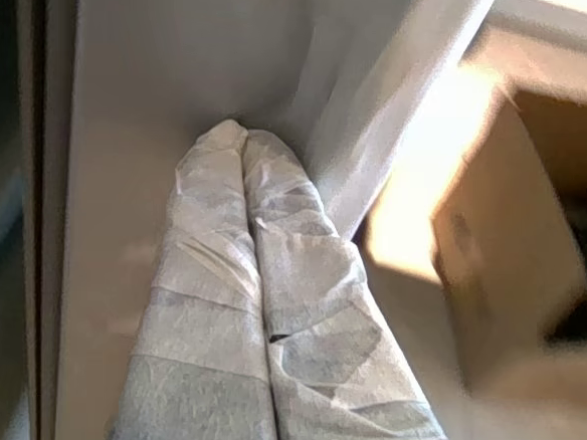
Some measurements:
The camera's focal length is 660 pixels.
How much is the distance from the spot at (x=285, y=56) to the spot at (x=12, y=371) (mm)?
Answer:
Looks like 320 mm.
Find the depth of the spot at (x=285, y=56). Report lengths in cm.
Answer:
I'd say 13.3 cm.
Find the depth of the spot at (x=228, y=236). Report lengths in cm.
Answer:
Depth: 10.2 cm.
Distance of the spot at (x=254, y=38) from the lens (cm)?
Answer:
12.9 cm from the camera.
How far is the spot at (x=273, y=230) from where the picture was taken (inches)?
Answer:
4.1 in.
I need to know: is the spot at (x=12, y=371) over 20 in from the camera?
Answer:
Nope.
